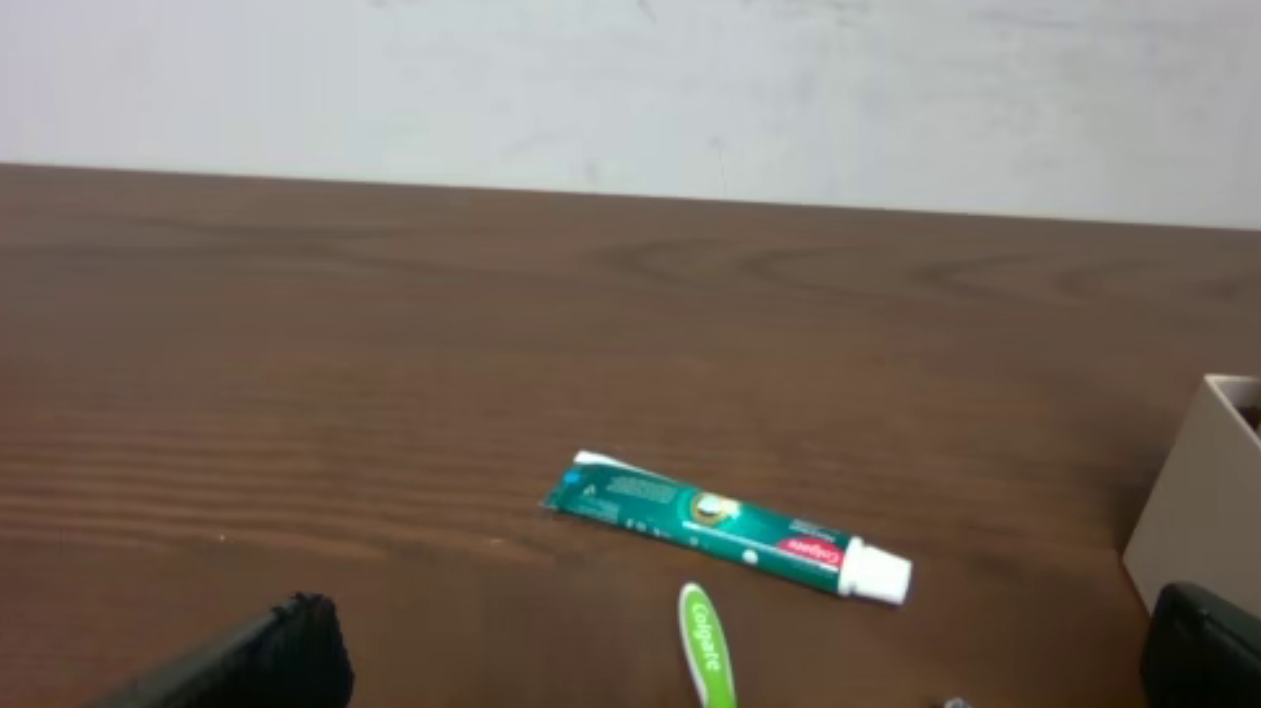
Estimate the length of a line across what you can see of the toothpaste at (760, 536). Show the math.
Actual size ≈ 14.0 cm
Edges: (563, 478), (906, 580)
Size in pixels = √((906 - 563)² + (580 - 478)²) = 358 px
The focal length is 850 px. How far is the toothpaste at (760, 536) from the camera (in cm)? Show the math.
Distance = focal length × actual size / size in pixels = 850 × 14.0 / 358 = 33.2 cm
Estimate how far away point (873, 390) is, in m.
0.43
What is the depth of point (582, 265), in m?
0.52
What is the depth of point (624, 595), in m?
0.31
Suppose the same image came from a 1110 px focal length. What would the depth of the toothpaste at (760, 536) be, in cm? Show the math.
Distance = focal length × actual size / size in pixels = 1110 × 14.0 / 358 = 43.4 cm
